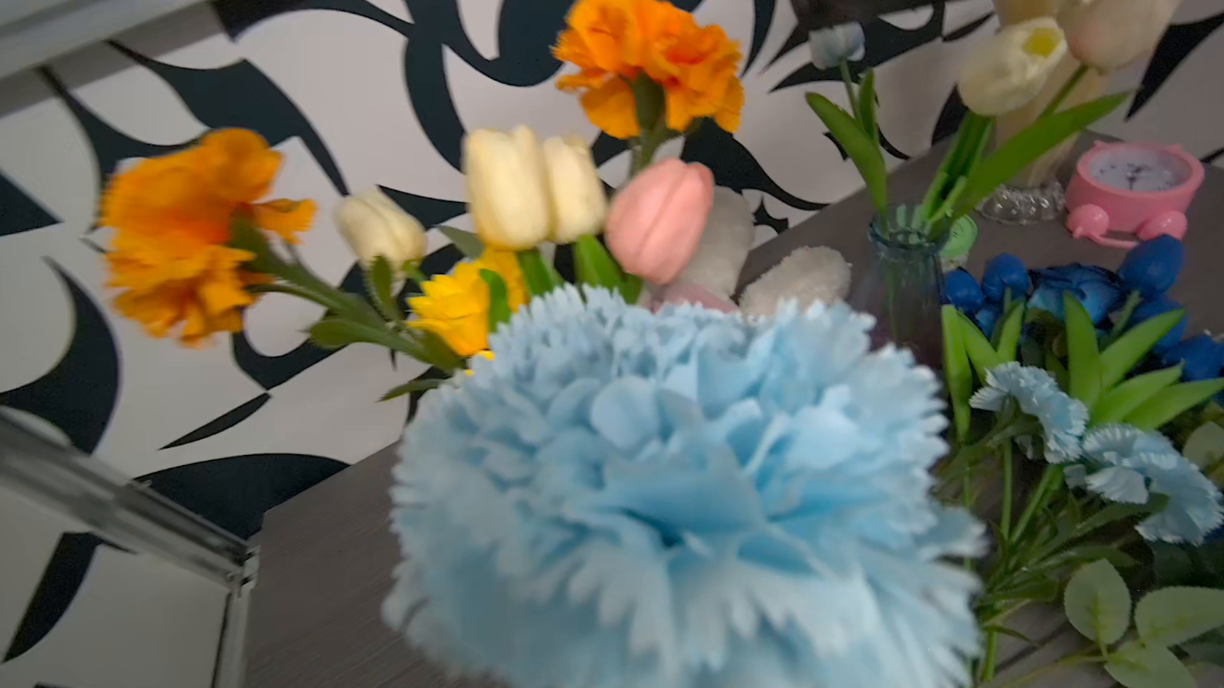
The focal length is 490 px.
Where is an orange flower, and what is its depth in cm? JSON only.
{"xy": [629, 35], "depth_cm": 17.3}
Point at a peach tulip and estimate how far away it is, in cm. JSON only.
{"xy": [658, 213], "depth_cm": 17.3}
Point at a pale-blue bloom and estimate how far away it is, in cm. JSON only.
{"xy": [1016, 379], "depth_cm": 32.9}
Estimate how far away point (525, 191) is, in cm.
18.4
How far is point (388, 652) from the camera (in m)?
0.406
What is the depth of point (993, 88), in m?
0.225
